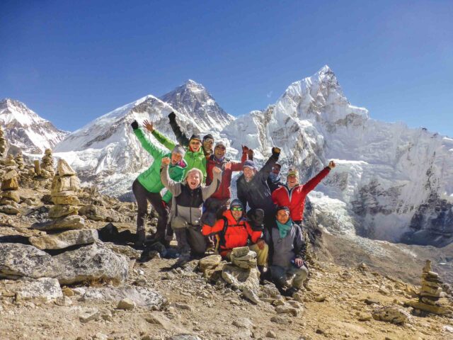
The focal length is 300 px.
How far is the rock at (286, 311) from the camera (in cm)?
519.1
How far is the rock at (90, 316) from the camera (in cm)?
371.3
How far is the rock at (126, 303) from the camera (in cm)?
418.8
